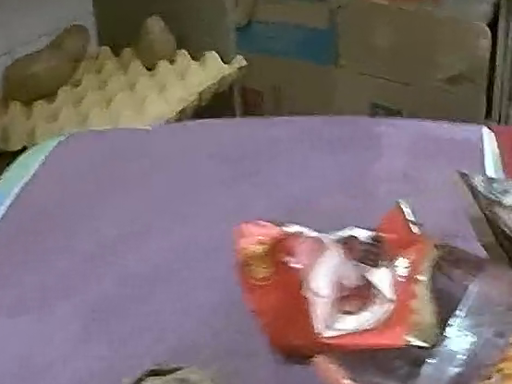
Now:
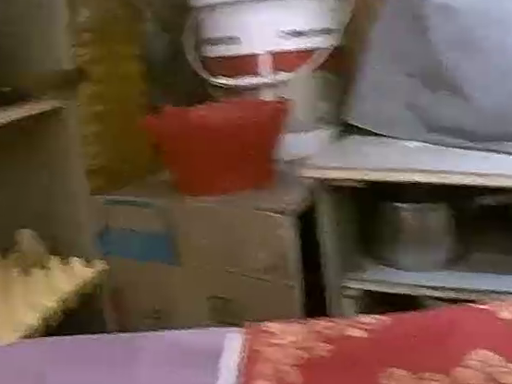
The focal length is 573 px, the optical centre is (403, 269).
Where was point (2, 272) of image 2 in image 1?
[120, 65]
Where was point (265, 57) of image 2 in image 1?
out of view
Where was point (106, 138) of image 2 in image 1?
out of view
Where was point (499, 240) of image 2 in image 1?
out of view
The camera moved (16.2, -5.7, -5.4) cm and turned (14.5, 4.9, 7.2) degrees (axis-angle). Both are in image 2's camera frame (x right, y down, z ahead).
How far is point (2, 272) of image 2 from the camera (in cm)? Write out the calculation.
In image 1: (120, 65)
Lens distortion: too large to triangulate
Depth ≈ 74.5 cm
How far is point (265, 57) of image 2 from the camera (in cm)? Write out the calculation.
In image 1: out of view, so can't triangulate
Depth ≈ 92.2 cm
